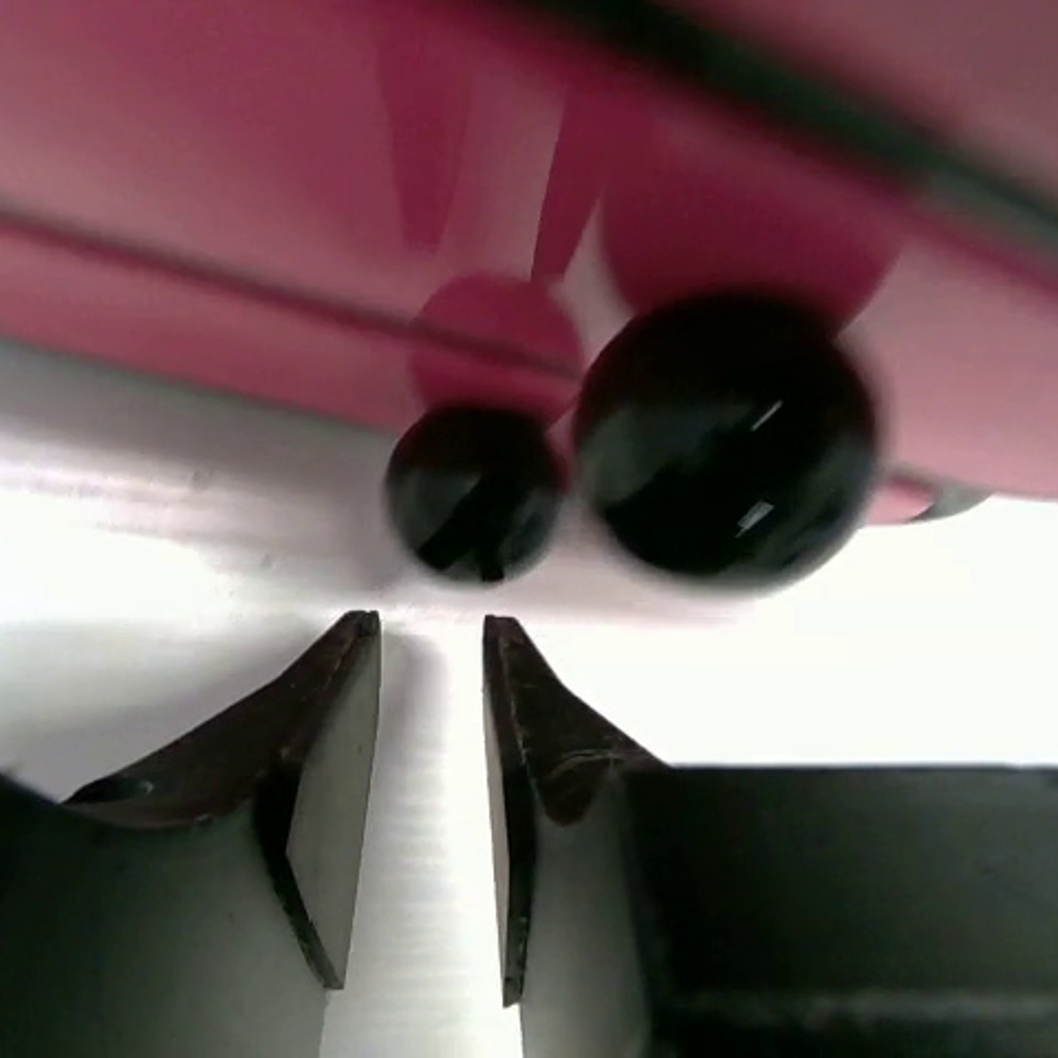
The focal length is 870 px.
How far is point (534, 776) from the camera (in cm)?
8.0
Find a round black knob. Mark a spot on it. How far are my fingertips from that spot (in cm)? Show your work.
Where the fingertips would meet: pixel (428, 634), depth ≈ 14.9 cm
Round black knob: pixel (724, 419), depth ≈ 7.6 cm
Forward = object depth - fingertip depth = 7.6 - 14.9 = -7.3 cm
Right of the fingertips ≈ 2.9 cm
Down from the fingertips ≈ -2.7 cm
Total distance = √(forward² + right² + down²) = √((-7.3)² + 2.9² + (-2.7)²) = 8.3 cm
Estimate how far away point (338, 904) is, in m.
0.12
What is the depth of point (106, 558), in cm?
15.2
